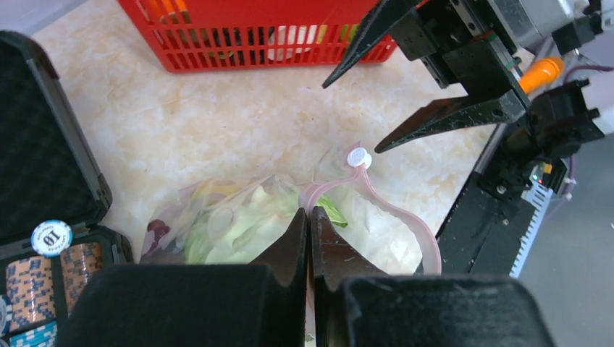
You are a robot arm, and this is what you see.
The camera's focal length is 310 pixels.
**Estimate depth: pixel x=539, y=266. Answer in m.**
Approximately 0.474 m.

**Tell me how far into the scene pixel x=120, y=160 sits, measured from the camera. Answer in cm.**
Approximately 45.0 cm.

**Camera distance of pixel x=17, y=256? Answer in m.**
Approximately 0.342 m.

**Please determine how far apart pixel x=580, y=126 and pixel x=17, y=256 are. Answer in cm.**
Approximately 68.7 cm.

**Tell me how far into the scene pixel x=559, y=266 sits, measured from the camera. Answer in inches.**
Approximately 18.8 in.

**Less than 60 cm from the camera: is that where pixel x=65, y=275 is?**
Yes.

